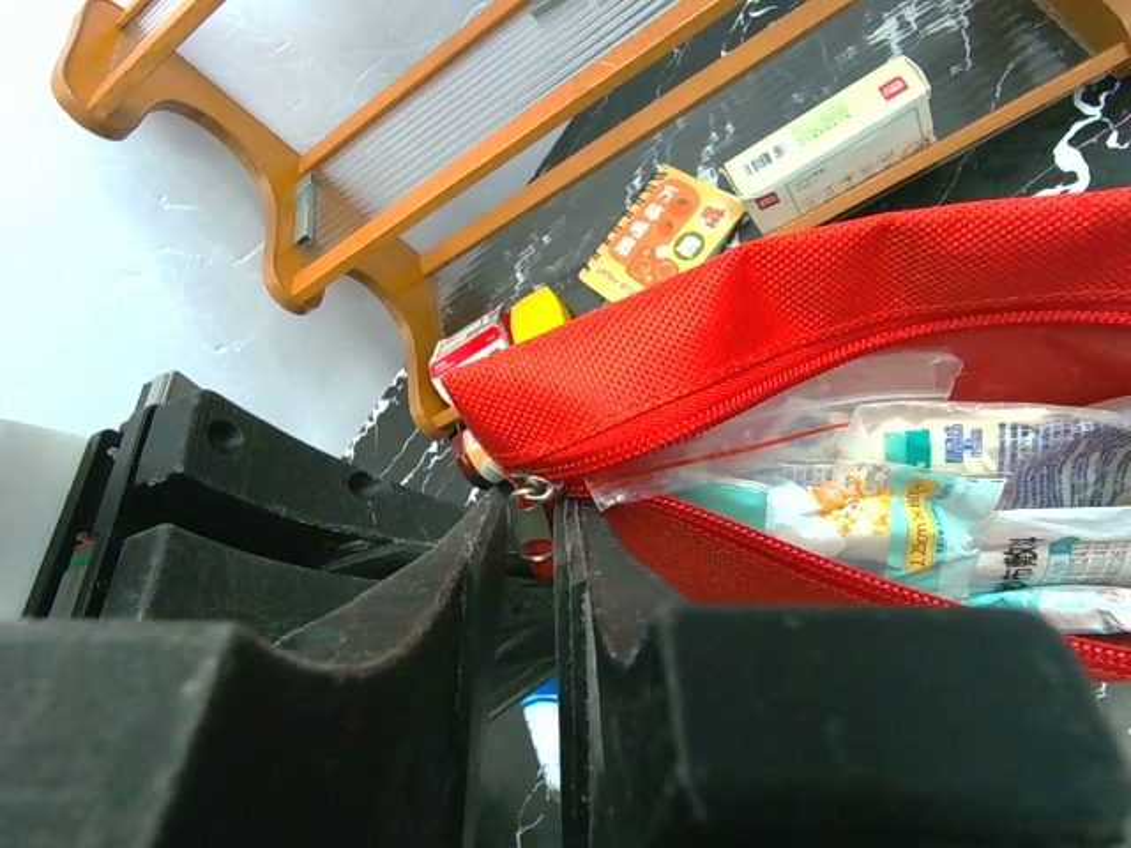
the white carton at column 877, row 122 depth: 38.3 cm.
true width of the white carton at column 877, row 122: 5.2 cm.
